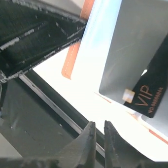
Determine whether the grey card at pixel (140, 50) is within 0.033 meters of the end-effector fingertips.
No

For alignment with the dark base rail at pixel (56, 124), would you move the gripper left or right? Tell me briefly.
The dark base rail at pixel (56, 124)? left.

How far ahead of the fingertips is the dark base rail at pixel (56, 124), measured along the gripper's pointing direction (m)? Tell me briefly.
Roughly 0.054 meters.

